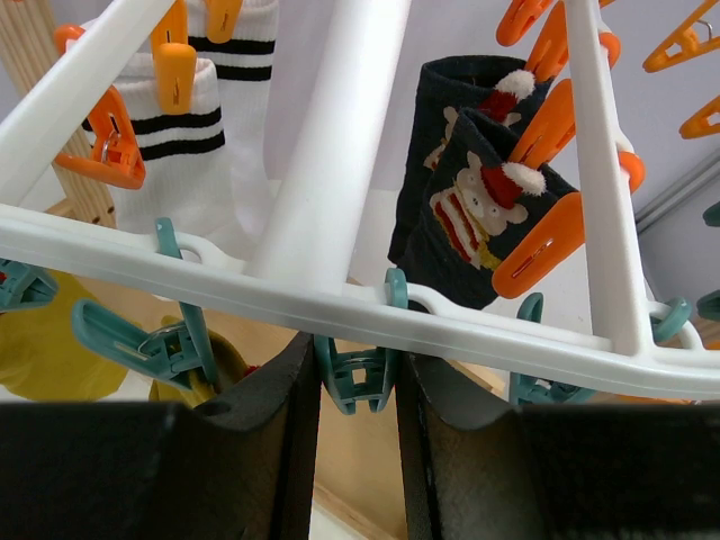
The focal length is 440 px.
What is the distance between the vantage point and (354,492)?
0.480m

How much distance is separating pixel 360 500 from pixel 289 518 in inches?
17.76

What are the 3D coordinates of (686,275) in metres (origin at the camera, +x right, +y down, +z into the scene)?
(0.593, 0.002, 0.799)

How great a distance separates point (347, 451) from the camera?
501mm

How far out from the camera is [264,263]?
111 mm

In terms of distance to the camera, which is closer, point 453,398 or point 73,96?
point 453,398

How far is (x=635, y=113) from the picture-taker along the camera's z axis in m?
0.629

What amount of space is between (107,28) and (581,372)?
0.180m

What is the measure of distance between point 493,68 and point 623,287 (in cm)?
16.3

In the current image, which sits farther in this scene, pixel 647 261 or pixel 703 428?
pixel 647 261

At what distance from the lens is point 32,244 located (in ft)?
0.333

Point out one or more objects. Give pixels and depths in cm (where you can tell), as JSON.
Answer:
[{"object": "hanger", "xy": [506, 331]}, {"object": "white black-striped sock", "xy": [215, 147]}, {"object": "yellow sock", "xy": [45, 354]}, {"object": "teal peg", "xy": [354, 384], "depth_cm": 12.8}]

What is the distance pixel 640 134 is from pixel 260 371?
2.503 feet

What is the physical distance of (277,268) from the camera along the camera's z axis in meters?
0.110

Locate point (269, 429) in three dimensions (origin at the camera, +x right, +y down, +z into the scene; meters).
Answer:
(-0.013, 0.021, 0.060)

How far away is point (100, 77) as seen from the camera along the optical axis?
5.68 inches

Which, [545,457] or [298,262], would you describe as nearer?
[545,457]

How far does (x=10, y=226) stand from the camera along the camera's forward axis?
101 mm
